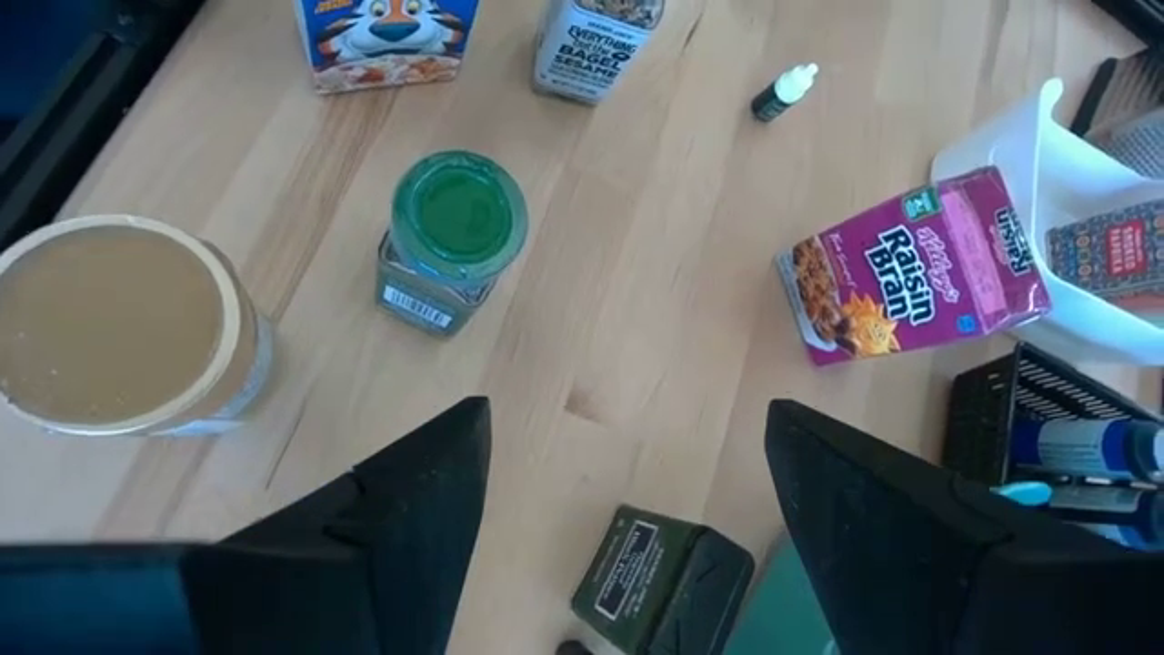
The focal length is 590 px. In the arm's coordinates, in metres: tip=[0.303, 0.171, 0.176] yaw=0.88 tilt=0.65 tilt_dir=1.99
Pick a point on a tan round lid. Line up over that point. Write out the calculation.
Tan round lid: at (115, 308)
Spot straight below the gripper: (474, 443)
Offset right in the picture ≈ -0.113 m
Offset up in the picture ≈ 0.031 m
Picture right, in the arm's axes = (cos(yaw), sin(yaw)) = (cos(0.88), sin(0.88)) = (0.637, 0.771)
Picture up, in the arm's axes = (-sin(yaw), cos(yaw)) = (-0.771, 0.637)
Move = offset right × picture right + offset up × picture up = -0.113 × (0.637, 0.771) + 0.031 × (-0.771, 0.637) = (-0.096, -0.067) m
New position = tip + move = (0.303, 0.171) + (-0.096, -0.067) = (0.207, 0.104) m
Length of the move = √((-0.096)² + (-0.067)²) = 0.117 m
Lined up to begin with (within 0.02 m)? 0.117 ≥ 0.02, so no
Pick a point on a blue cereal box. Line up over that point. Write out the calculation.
Blue cereal box: at (377, 42)
Spot straight below the gripper: (474, 443)
Offset right in the picture ≈ -0.058 m
Offset up in the picture ≈ 0.174 m
Picture right, in the arm's axes = (cos(yaw), sin(yaw)) = (cos(0.88), sin(0.88)) = (0.637, 0.771)
Picture up, in the arm's axes = (-sin(yaw), cos(yaw)) = (-0.771, 0.637)
Move = offset right × picture right + offset up × picture up = -0.058 × (0.637, 0.771) + 0.174 × (-0.771, 0.637) = (-0.171, 0.066) m
New position = tip + move = (0.303, 0.171) + (-0.171, 0.066) = (0.132, 0.237) m
Length of the move = √((-0.171)² + 0.066²) = 0.183 m
Lined up to begin with (within 0.02 m)? 0.183 ≥ 0.02, so no
